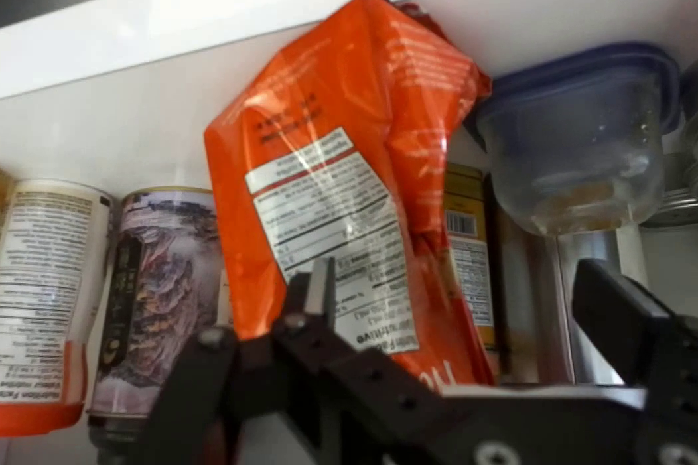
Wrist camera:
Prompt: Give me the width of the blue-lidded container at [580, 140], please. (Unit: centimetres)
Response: About 7.7 centimetres.

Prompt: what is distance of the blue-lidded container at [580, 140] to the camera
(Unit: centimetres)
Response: 18.0 centimetres.

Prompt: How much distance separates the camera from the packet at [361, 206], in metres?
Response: Approximately 0.158 metres.

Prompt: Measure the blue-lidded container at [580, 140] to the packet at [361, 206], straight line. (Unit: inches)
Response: Around 3.4 inches.

